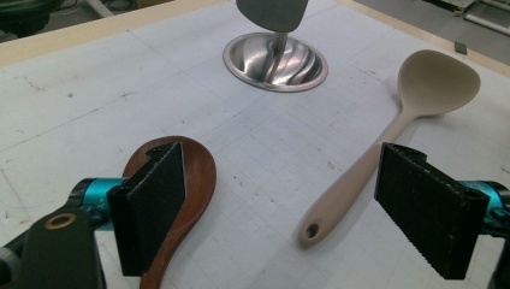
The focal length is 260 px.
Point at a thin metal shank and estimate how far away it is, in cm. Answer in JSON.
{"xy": [277, 63], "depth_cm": 35.3}
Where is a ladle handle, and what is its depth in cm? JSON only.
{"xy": [328, 211], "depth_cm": 20.7}
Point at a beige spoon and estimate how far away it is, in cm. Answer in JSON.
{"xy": [438, 81], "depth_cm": 32.2}
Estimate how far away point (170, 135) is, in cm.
25.9
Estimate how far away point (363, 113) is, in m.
0.319
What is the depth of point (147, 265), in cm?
7.1
